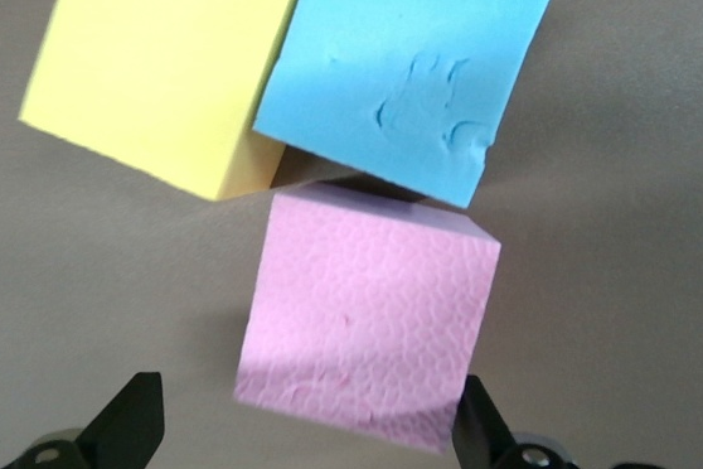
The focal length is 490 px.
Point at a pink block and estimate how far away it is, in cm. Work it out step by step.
Position in the image: (374, 286)
Opposite edges: (257, 286), (475, 340)
Size in the image = sqrt((475 - 257)^2 + (340 - 286)^2) = 225 px
True size: about 5.9 cm
Distance from the camera = focal length * true size / size in the image = 490 * 5.9 / 225 = 12.8 cm
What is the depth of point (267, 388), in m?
0.133
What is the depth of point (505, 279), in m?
0.185
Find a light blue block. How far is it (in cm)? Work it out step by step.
Position in the image: (413, 25)
Opposite edges: (293, 17), (510, 91)
Size in the image = sqrt((510 - 293)^2 + (91 - 17)^2) = 229 px
True size: about 5.8 cm
Distance from the camera = focal length * true size / size in the image = 490 * 5.8 / 229 = 12.4 cm
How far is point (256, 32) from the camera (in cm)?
12.5
